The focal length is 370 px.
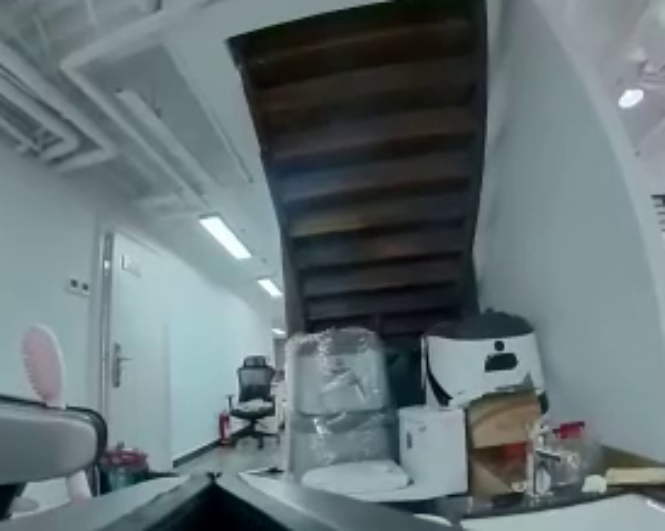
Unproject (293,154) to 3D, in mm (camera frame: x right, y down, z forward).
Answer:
(-210, -655, 2161)

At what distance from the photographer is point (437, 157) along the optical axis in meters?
2.344

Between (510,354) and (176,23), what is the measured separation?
2.170 m

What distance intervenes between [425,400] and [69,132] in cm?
269.3

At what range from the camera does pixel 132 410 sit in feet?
7.969

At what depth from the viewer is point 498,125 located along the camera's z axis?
7.335 ft

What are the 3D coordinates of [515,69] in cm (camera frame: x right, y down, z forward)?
(98.8, -100.7, 185.4)

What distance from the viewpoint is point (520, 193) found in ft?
6.891

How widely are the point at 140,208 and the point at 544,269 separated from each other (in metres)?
3.038

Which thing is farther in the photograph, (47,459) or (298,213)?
(298,213)

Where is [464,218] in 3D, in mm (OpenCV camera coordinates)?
(885, -320, 2557)

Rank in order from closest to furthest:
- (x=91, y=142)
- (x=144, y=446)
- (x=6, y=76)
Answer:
(x=6, y=76) < (x=91, y=142) < (x=144, y=446)

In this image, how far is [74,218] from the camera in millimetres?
2128

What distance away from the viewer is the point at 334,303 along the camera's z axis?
306.8cm

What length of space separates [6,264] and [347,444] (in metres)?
2.107

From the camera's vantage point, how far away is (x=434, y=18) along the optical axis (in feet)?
5.853

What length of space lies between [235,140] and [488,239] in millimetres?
1873

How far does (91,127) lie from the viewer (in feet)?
5.853

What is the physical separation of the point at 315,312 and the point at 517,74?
2.159 metres

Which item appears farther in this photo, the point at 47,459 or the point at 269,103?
the point at 269,103

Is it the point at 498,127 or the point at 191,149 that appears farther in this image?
the point at 191,149

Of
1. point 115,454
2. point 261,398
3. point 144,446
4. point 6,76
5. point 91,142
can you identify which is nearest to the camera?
point 6,76

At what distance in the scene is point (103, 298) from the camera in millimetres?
2300
